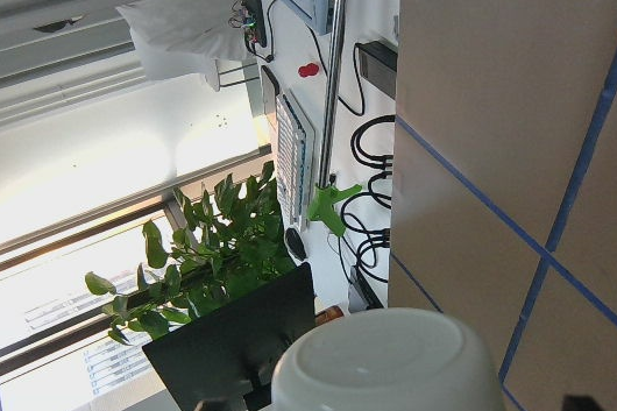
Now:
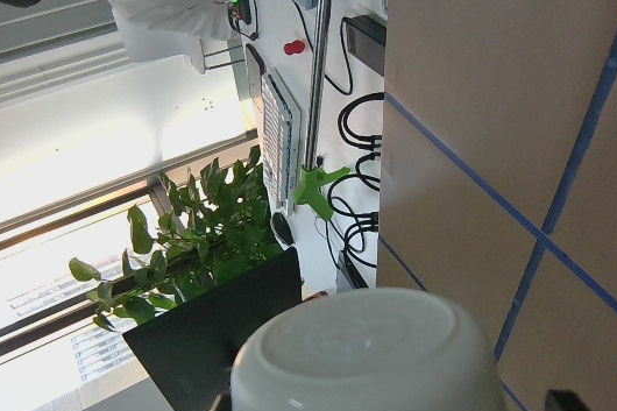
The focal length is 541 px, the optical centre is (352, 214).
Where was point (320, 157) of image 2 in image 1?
[333, 175]
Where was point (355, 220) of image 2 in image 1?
[367, 236]
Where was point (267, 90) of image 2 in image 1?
[282, 110]
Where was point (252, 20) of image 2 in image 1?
[267, 43]
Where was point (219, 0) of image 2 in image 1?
[236, 24]
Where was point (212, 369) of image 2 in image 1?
[228, 382]
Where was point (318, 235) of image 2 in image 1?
[330, 251]
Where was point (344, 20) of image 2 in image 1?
[356, 45]
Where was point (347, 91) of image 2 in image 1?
[359, 112]
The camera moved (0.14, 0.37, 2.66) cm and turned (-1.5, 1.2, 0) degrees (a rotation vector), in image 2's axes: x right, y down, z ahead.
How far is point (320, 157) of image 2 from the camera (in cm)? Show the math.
In image 1: (333, 175)
Lens distortion: small
Corrected for the turn = (333, 175) rotated by (1.5, -1.2, 0) degrees = (322, 161)
Shift in y = 161 − 157 = 4 px, too small to triangulate
Estimated depth ≈ 104.8 cm
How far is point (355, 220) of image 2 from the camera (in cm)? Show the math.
In image 1: (367, 236)
Lens distortion: small
Corrected for the turn = (367, 236) rotated by (1.5, -1.2, 0) degrees = (356, 222)
Shift in y = 222 − 220 = 2 px, too small to triangulate
Estimated depth ≈ 96.1 cm
